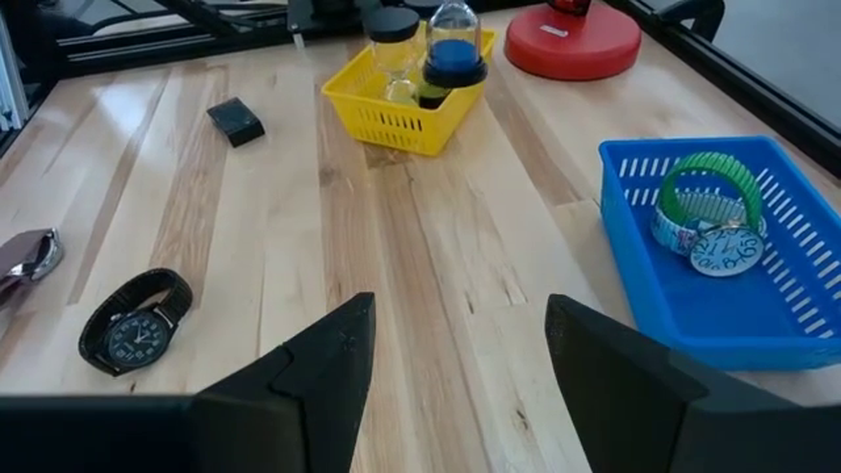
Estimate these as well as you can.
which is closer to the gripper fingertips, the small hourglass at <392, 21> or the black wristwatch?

the black wristwatch

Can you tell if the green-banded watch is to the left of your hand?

no

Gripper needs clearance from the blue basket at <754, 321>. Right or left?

left

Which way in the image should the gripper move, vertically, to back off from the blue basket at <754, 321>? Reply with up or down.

up

